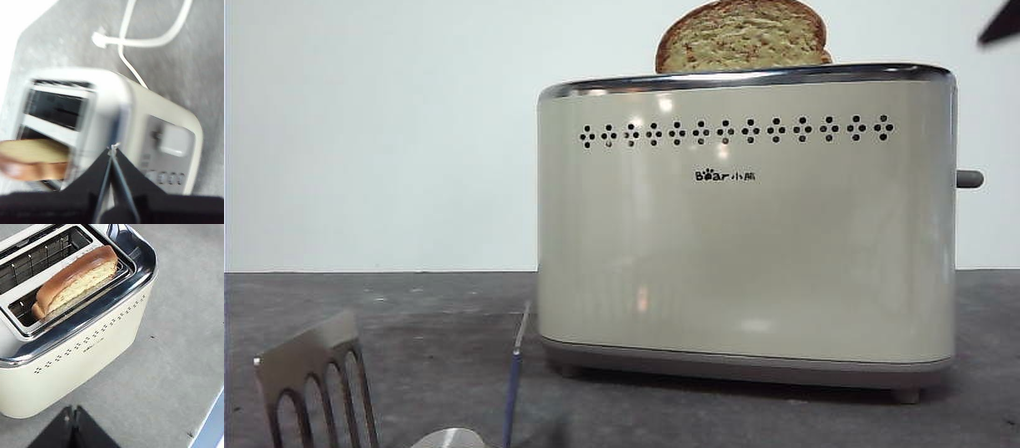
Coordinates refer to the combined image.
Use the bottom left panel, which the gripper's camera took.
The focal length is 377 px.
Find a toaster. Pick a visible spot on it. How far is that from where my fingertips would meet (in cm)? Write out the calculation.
Where the fingertips would meet: pixel (72, 418), depth ≈ 13.3 cm
Toaster: pixel (50, 368), depth ≈ 41.7 cm
Forward = object depth - fingertip depth = 41.7 - 13.3 = 28.4 cm
Right of the fingertips ≈ -2.5 cm
Down from the fingertips ≈ 0.3 cm
Straight-line distance = √(forward² + right² + down²) = √(28.4² + (-2.5)² + 0.3²) = 28.5 cm
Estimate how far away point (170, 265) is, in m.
0.685
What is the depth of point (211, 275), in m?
0.675
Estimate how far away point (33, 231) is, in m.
0.464
